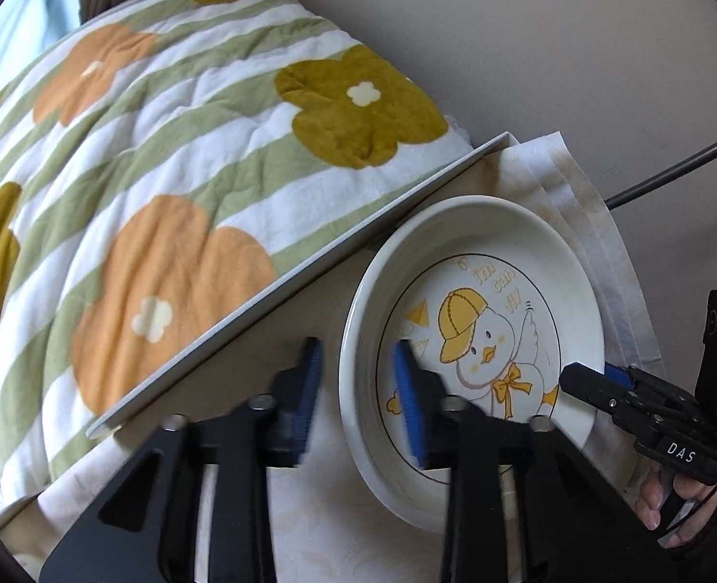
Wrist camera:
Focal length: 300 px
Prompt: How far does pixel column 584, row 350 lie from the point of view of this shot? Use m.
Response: ~0.143 m.

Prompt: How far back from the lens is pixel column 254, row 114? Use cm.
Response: ~33.3 cm.

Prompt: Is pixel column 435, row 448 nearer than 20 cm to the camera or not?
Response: Yes.

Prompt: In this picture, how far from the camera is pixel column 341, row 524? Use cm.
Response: ~10.7 cm.

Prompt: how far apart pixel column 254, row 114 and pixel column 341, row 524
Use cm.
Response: ~43.4 cm.

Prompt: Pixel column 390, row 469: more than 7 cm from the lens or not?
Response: Yes.

